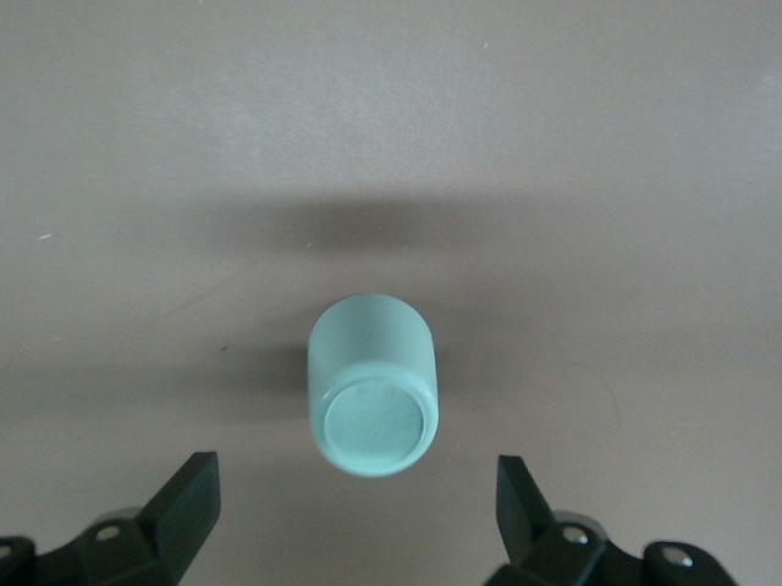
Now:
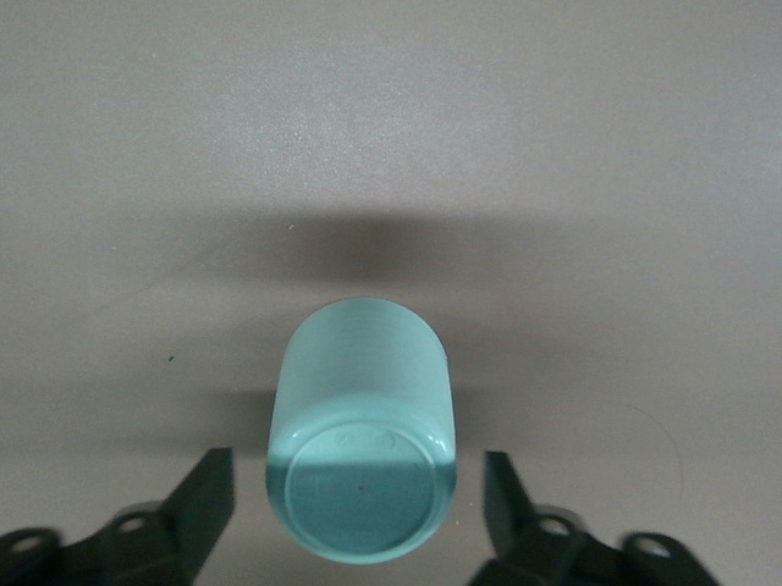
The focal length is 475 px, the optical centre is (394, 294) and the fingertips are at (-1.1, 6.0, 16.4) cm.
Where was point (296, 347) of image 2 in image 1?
[318, 336]
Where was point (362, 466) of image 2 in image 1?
[374, 408]
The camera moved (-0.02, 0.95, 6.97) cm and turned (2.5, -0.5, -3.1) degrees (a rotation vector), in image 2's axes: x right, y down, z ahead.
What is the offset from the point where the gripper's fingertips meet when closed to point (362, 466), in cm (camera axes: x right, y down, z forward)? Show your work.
In image 1: (374, 408)
Lens distortion: small
Without the rotation = (374, 408) rotated by (-2.5, 0.5, 3.1) degrees = (371, 429)
Parallax in y = 429 - 466 = -37 px
Pixels from centre = 429 - 294 = 135 px
Depth = (focal length * move down - pixels from centre * move ahead) / parallax = (475 * 0.95 - 135 * 6.97) / (-37) = (451.25 - 940.95) / (-37) = -489.7 / (-37) = 13.2 cm
Right of the camera = (x - centre x) * depth / focal length = (362 - 394) * 13.2 / 475 = -0.9 cm
Down from the camera = (y - centre y) * depth / focal length = (466 - 294) * 13.2 / 475 = 4.8 cm
From the fingertips = (right, down, depth) - fingertips = (-0.9, 4.8, 13.2) - (-1.1, 6.0, 16.4) = (0.2, -1.2, -3.2) cm
Between the fingers? maybe
